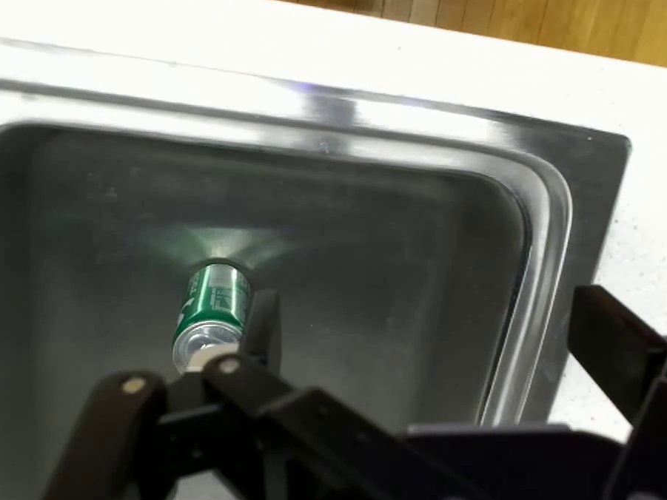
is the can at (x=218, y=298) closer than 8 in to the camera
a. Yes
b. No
b

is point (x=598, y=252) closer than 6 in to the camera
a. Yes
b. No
b

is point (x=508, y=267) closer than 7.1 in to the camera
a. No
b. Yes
a

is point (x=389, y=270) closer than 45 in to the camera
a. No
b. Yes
b

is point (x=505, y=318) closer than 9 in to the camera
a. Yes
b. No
b

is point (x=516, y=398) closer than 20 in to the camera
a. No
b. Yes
b

